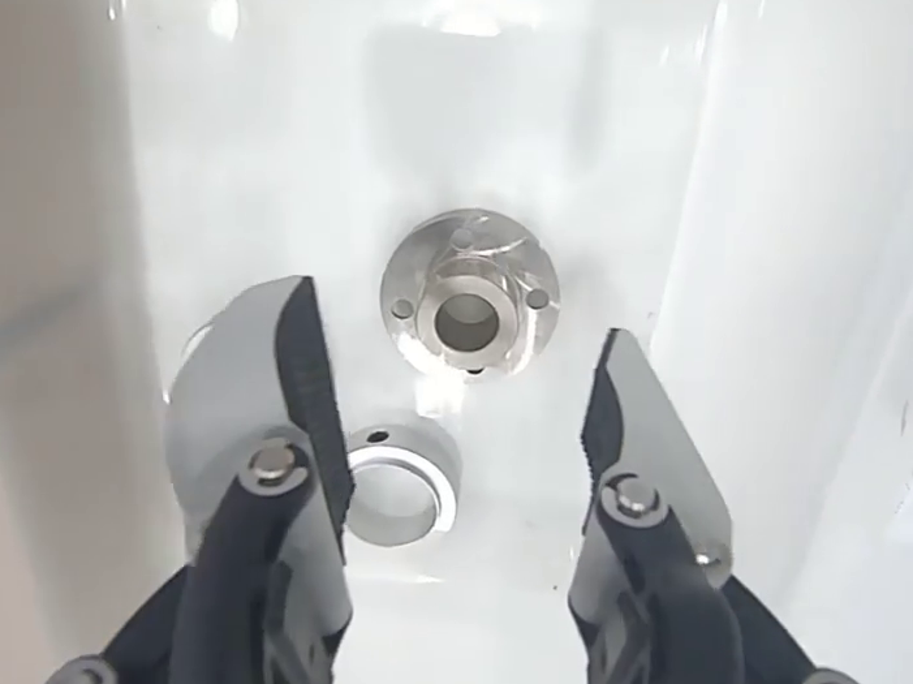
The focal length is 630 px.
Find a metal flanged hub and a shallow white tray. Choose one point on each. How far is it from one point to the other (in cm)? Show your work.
Metal flanged hub: at (469, 306), depth ≈ 18.7 cm
Shallow white tray: at (815, 41), depth ≈ 16.7 cm
Difference in the image plane ≈ 11.9 cm
Depth difference = 18.7 - 16.7 = 2.0 cm
Distance = √(difference in the image plane² + depth difference²) = √(11.9² + 2.0²) = 12.1 cm
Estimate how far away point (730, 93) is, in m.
0.17
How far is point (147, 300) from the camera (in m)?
0.21
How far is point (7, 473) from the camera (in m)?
0.16
